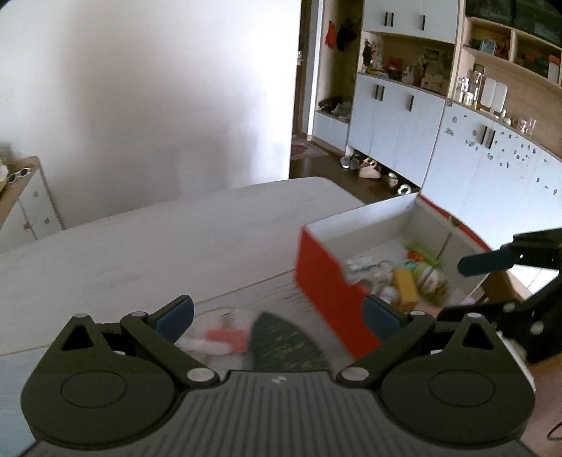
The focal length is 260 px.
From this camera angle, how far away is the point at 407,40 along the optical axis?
1.706m

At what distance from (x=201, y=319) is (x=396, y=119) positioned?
7.307 feet

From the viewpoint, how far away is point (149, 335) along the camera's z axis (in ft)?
0.239

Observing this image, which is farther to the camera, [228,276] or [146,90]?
[146,90]

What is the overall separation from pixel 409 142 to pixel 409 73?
2.444ft

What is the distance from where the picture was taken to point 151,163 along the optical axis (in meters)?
1.044

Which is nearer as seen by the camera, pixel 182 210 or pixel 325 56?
pixel 182 210

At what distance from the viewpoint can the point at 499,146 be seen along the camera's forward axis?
1.234 meters

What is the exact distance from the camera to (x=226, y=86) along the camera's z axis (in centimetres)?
102.0

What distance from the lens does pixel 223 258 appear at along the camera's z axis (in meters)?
0.433

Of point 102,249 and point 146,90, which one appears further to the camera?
point 146,90

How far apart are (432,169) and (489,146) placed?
1.823 feet

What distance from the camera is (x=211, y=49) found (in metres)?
0.881

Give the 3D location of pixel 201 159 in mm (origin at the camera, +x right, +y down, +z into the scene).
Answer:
(-385, -343, 1169)

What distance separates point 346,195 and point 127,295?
51.9cm

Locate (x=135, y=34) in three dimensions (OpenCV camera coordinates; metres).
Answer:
(-0.575, -0.772, 0.675)

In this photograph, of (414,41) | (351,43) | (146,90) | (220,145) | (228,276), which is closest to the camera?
(228,276)

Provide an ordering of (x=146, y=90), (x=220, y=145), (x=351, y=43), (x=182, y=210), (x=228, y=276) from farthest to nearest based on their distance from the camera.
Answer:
(x=351, y=43), (x=220, y=145), (x=146, y=90), (x=182, y=210), (x=228, y=276)

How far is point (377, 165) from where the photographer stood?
2.395 m

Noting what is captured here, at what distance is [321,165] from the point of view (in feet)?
8.381

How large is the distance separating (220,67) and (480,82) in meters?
1.912

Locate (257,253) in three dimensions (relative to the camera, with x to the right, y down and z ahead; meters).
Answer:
(-0.043, 0.037, 0.447)

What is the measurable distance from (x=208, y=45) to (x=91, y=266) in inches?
38.43
